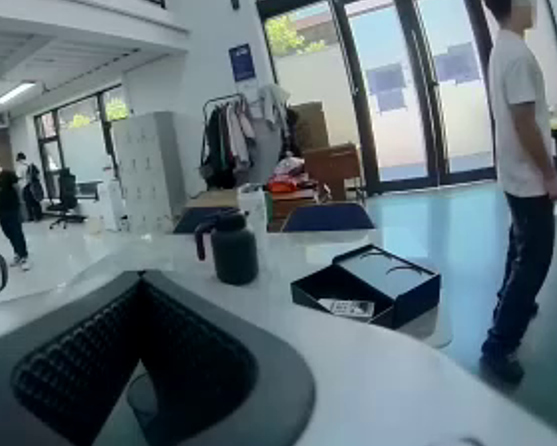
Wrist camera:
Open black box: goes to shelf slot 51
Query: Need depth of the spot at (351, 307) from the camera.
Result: about 0.73m
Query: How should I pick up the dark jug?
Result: Grip it by its handle and keep it upright in case there is liquid inside.
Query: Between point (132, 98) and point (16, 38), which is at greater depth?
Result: point (132, 98)
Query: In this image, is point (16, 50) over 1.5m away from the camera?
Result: yes
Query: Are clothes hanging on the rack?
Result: Yes, several garments are hanging on the rack.
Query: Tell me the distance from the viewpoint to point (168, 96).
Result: about 3.68m
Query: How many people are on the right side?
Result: One person
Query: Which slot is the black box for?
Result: The black box goes to shelf slot 51.
